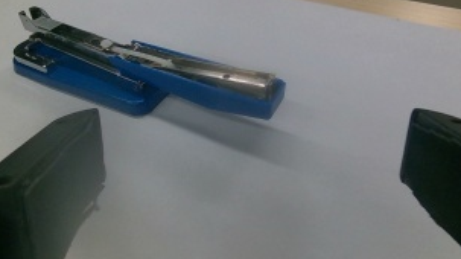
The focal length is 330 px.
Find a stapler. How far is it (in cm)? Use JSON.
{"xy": [122, 75], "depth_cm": 22.1}
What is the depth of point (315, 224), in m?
0.157
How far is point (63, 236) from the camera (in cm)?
7.1
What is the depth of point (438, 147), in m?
0.077
